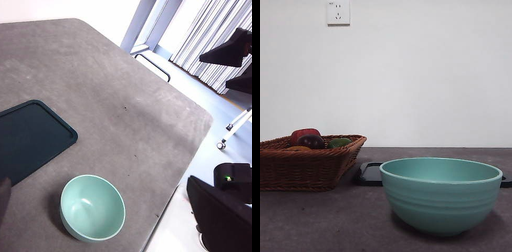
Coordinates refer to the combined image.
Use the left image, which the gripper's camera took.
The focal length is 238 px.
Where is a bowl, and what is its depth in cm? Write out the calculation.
Position in the image: (92, 208)
Edges: (92, 174), (92, 241)
Size in the image = 241 - 174 = 67 px
Real size ≈ 12.1 cm
Depth = focal length · real size / size in the image = 238 · 12.1 / 67 = 43.0 cm
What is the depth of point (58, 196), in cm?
46.5
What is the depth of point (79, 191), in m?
0.463
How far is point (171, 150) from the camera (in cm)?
70.7
